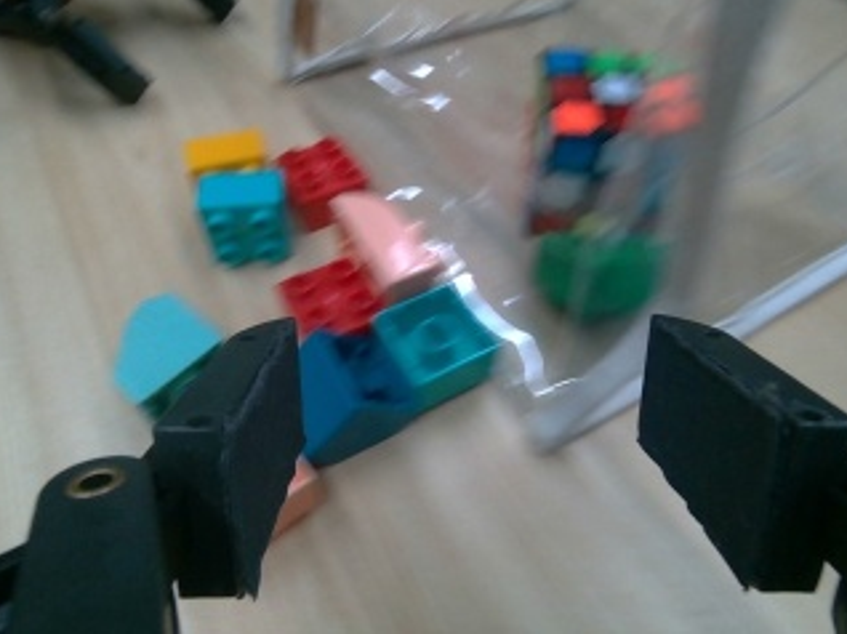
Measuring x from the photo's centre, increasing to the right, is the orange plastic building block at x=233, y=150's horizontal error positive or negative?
negative
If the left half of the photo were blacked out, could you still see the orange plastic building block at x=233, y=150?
no
